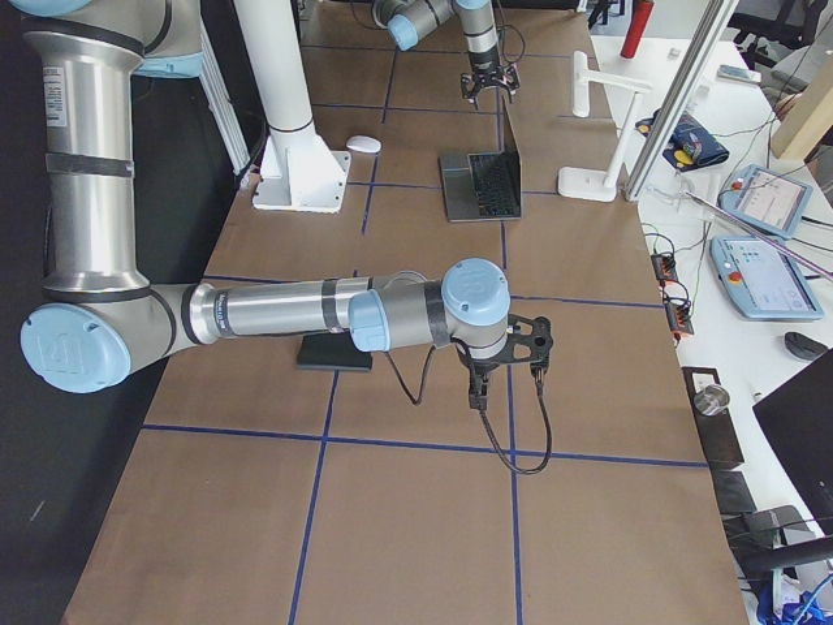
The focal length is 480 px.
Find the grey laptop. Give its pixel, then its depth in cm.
(478, 186), 146.7 cm
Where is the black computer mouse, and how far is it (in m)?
(797, 344), 1.250 m
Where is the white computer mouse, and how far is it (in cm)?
(363, 143), 156.5 cm
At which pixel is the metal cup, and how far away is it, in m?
(713, 399), 1.086 m
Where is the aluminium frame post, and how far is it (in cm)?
(716, 21), 101.7 cm
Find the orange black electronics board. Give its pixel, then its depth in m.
(678, 311), 1.288 m
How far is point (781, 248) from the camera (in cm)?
143.8
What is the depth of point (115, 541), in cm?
91.0
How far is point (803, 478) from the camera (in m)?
0.905
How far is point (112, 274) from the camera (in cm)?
58.5
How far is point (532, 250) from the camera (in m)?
1.331
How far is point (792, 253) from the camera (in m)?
1.413
